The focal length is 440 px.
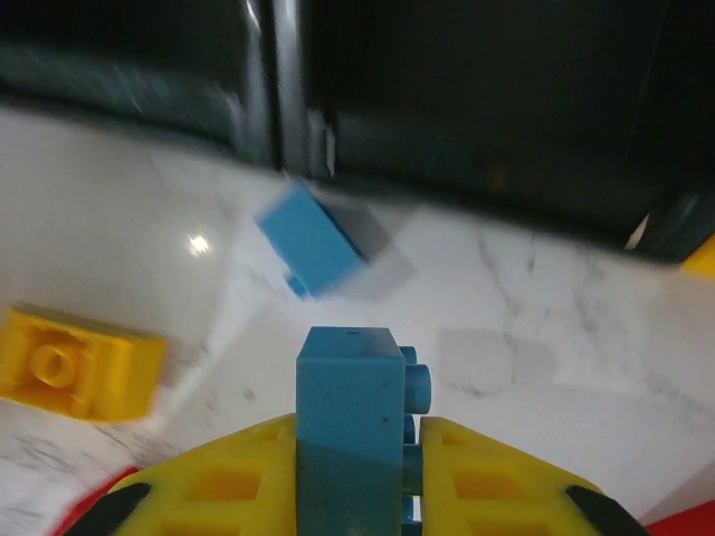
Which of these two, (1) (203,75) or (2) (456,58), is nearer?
(1) (203,75)

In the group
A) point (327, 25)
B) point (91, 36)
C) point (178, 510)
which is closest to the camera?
point (178, 510)

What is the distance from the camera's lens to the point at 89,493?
0.575ft

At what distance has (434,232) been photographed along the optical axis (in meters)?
0.162

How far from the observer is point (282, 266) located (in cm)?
16.9

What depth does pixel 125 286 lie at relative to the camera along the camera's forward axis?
177 mm

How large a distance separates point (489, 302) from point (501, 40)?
9.5 centimetres

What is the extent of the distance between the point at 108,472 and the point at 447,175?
0.572 ft

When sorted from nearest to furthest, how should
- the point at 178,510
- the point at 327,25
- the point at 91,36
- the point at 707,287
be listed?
1. the point at 178,510
2. the point at 327,25
3. the point at 707,287
4. the point at 91,36

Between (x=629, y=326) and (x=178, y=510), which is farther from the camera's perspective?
(x=629, y=326)

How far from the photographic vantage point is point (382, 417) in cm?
7.5

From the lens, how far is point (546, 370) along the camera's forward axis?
15.6cm

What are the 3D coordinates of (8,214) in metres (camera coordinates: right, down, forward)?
(-0.148, -0.024, 0.184)

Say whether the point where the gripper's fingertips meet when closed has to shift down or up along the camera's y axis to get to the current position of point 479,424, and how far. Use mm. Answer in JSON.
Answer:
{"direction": "down", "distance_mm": 19}

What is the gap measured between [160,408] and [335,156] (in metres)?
0.123

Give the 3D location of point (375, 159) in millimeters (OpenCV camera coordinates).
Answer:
(5, -32, 124)

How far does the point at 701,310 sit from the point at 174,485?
0.170m

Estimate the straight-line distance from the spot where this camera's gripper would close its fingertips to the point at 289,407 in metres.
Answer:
0.081

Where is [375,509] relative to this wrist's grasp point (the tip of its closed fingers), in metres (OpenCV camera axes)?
(0.003, 0.006, -0.017)

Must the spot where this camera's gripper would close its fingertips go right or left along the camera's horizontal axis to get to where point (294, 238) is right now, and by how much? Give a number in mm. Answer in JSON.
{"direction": "left", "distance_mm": 20}

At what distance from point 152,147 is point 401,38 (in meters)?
0.107

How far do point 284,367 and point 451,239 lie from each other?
0.079 metres

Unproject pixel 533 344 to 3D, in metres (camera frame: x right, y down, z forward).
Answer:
(0.063, 0.026, 0.157)

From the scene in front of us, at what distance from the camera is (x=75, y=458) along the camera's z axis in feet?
0.584

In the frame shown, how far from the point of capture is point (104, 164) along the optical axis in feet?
0.588

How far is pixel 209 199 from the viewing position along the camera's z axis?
17.3 centimetres

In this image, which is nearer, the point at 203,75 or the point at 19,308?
the point at 203,75
